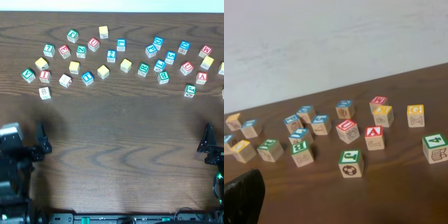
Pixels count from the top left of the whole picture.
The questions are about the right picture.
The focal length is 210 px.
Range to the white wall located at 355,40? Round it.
About 57 centimetres.
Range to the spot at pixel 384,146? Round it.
About 35 centimetres.
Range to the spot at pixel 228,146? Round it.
About 47 centimetres.
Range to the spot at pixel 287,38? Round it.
About 57 centimetres.
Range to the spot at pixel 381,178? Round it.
About 30 centimetres.
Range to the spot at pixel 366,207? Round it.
About 27 centimetres.
